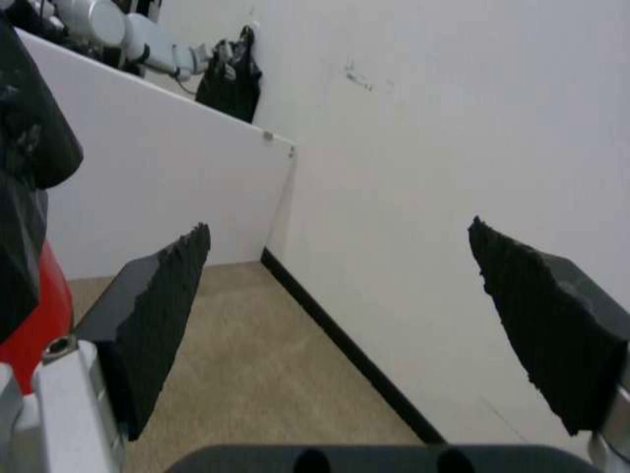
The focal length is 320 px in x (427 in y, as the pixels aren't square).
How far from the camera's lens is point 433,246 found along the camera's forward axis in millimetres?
966

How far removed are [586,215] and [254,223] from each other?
3.197ft

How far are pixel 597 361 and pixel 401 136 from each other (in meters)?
1.003

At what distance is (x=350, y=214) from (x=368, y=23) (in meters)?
0.493

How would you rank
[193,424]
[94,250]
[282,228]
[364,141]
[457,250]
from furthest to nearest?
[282,228]
[364,141]
[457,250]
[94,250]
[193,424]

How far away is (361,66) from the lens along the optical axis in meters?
1.099

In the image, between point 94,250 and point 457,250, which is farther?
point 457,250

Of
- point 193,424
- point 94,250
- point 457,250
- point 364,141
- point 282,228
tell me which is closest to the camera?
point 193,424

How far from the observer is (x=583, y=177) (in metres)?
0.774

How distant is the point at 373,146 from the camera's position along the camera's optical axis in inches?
42.17

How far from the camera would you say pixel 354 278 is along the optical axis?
1102 millimetres

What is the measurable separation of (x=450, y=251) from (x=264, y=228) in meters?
0.671

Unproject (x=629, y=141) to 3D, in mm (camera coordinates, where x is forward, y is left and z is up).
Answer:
(731, -722, 165)

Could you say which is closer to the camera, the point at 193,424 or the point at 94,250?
the point at 193,424

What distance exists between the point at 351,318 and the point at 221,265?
47.7 centimetres

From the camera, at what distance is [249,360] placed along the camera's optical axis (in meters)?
0.865

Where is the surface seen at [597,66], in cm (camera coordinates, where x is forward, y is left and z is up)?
(76.4, -67.9, 30.7)

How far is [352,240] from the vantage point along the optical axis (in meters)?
1.108

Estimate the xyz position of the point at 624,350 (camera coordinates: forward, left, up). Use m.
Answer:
(0.072, -0.070, -0.019)

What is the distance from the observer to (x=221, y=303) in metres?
0.972

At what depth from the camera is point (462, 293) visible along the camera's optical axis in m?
0.923

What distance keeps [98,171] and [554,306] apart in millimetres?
837
